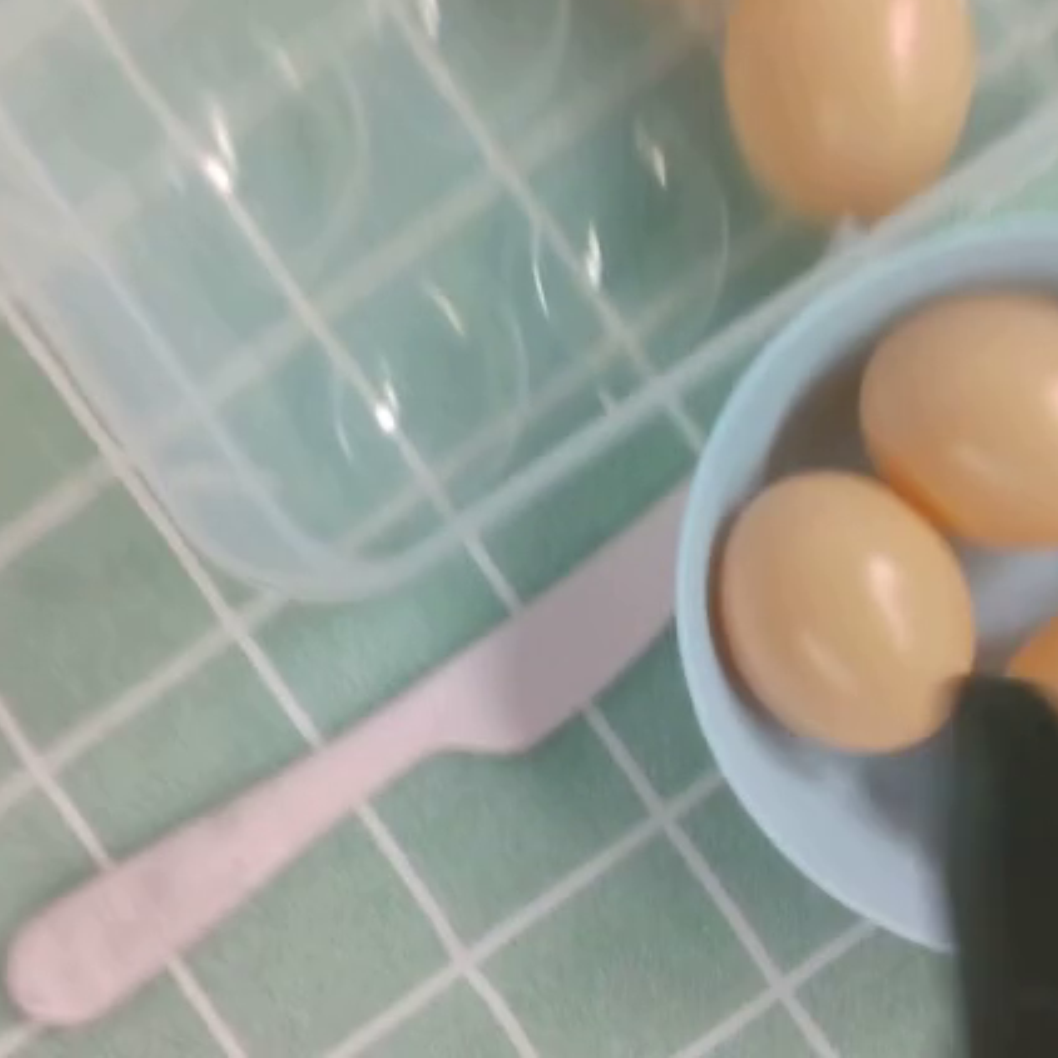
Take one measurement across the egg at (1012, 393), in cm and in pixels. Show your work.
Physical size ≈ 4.2 cm
Endpoints: (1012, 294), (1012, 545)
Size in pixels = 545 − 294 = 251 px
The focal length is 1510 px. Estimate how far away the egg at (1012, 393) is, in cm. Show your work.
Depth = focal length × physical size / size in pixels = 1510 × 4.2 / 251 = 25.3 cm
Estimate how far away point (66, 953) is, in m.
0.285
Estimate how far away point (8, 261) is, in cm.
29.7
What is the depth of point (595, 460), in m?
0.293
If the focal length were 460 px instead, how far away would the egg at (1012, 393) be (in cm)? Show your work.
Depth = focal length × physical size / size in pixels = 460 × 4.2 / 251 = 7.7 cm
